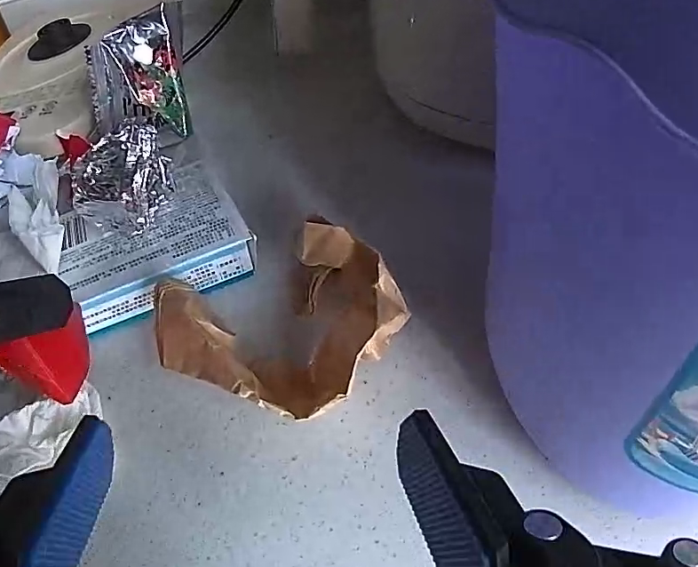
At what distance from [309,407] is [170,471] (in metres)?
0.061

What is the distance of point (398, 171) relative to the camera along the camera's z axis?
27.6 cm

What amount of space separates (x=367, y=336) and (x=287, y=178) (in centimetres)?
13.6

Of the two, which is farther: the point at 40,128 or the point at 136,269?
the point at 40,128

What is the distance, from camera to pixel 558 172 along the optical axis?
0.346ft

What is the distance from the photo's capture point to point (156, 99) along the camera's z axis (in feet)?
0.929

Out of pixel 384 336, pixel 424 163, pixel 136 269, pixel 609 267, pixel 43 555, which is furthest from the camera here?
pixel 424 163

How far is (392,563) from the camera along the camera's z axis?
0.525 feet

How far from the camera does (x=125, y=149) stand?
0.228 meters

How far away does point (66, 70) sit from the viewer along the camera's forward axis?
1.081 feet

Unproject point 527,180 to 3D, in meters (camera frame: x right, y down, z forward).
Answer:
(0.043, -0.024, 0.125)

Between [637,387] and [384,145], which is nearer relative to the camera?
[637,387]

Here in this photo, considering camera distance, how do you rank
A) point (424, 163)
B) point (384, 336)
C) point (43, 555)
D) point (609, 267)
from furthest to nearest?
point (424, 163) > point (384, 336) > point (609, 267) > point (43, 555)

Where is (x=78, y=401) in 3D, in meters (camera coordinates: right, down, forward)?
(-0.101, 0.046, 0.186)

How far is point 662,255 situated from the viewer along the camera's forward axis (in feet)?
0.278

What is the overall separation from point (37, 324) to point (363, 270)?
11.3cm

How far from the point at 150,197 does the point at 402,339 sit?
0.131 meters

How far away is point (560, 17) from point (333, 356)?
13.0cm

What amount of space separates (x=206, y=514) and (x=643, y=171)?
16.5 centimetres

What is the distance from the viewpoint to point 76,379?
0.598 ft

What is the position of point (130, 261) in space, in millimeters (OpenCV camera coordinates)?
(-91, -9, 217)

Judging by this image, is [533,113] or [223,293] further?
[223,293]

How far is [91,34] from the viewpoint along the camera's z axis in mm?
368
